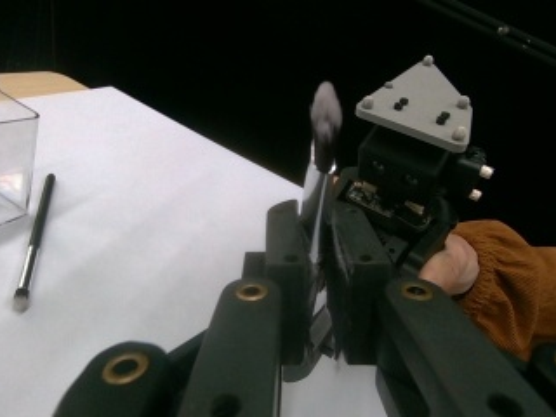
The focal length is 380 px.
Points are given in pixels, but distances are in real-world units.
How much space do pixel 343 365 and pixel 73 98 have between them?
0.460 meters

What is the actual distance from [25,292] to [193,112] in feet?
2.952

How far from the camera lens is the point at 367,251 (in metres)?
0.078

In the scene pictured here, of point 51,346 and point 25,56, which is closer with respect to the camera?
point 51,346

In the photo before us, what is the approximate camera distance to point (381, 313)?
0.226 ft

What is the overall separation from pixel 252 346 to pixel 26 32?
1365 mm

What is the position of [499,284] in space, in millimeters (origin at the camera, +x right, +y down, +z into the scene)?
(163, 56, 277)

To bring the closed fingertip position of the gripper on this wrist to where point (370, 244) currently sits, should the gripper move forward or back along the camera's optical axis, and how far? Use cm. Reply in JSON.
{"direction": "back", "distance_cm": 3.3}

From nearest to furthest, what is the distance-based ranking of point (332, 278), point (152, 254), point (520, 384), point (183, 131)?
point (520, 384) < point (332, 278) < point (152, 254) < point (183, 131)

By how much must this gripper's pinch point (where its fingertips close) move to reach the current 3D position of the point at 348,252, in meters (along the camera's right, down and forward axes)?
(0.005, 0.001, -0.036)

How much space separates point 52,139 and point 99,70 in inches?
33.52

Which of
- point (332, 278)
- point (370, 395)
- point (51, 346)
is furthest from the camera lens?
point (370, 395)

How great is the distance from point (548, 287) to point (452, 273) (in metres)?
0.120

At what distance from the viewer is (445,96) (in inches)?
7.50

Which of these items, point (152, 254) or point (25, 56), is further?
point (25, 56)

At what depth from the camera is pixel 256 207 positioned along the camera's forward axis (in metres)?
0.451

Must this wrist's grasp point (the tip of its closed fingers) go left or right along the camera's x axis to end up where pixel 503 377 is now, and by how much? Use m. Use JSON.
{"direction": "right", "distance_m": 0.019}

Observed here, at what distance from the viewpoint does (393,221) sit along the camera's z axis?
0.657 feet

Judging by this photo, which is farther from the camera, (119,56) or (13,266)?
(119,56)

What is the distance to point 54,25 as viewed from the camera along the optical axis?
111.4cm

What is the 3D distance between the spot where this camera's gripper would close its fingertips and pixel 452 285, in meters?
0.163

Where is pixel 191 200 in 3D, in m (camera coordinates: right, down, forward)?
(-0.093, -0.008, 0.407)

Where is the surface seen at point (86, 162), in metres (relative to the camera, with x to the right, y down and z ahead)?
(-0.197, -0.047, 0.386)

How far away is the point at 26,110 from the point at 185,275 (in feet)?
0.541

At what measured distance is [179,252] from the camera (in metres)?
0.333

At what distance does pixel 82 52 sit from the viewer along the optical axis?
111.2 cm

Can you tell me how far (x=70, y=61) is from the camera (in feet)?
3.753
